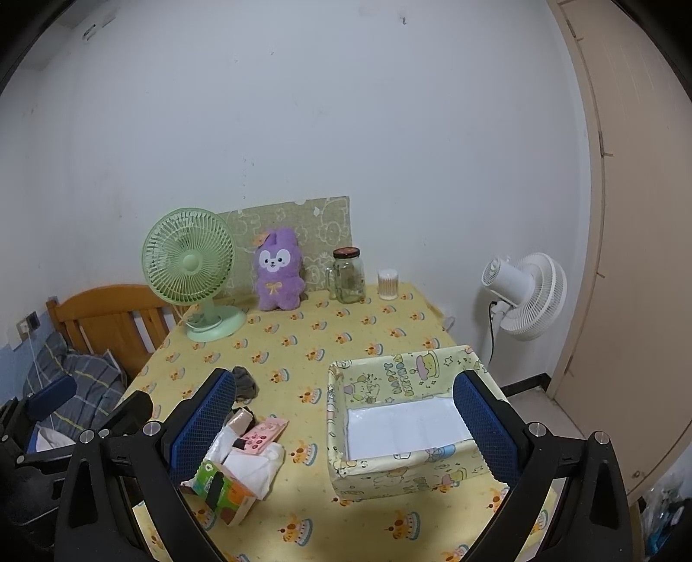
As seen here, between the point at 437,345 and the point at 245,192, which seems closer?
the point at 437,345

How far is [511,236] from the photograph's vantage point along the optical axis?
80.3cm

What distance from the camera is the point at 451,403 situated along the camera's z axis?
35.1cm

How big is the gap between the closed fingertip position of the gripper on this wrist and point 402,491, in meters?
0.214

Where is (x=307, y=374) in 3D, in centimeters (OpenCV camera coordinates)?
(-6.7, 14.1, 46.7)

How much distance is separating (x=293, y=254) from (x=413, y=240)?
363mm

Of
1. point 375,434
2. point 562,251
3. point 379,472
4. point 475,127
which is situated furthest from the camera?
point 562,251

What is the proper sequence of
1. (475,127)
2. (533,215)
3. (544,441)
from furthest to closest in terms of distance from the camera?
(533,215), (475,127), (544,441)

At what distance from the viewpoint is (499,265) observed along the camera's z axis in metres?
0.669

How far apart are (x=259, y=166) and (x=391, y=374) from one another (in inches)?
25.51

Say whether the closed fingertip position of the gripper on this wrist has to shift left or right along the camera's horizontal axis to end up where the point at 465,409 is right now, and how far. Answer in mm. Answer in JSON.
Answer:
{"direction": "right", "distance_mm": 47}

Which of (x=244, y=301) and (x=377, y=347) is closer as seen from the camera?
(x=377, y=347)

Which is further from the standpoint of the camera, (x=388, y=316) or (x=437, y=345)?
(x=388, y=316)

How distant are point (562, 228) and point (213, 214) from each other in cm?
121.8

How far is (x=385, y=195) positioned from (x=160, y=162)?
717 mm

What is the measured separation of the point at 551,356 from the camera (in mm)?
1050

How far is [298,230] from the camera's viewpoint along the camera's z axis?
0.753m

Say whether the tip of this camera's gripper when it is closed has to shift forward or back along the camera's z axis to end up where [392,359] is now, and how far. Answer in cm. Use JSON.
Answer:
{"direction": "forward", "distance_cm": 20.6}

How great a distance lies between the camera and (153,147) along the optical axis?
0.583 m

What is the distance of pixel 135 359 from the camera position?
32.94 inches

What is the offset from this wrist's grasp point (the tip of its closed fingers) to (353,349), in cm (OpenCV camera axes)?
(1.8, 7.1, 39.9)

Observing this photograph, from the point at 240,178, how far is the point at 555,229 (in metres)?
1.160

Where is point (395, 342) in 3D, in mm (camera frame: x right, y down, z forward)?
(107, 95, 537)

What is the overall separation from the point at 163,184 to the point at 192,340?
49.8cm

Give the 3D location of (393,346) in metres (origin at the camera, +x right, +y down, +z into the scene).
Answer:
(0.099, 0.101, 0.527)

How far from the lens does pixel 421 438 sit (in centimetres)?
30.6

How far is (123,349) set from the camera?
0.815m
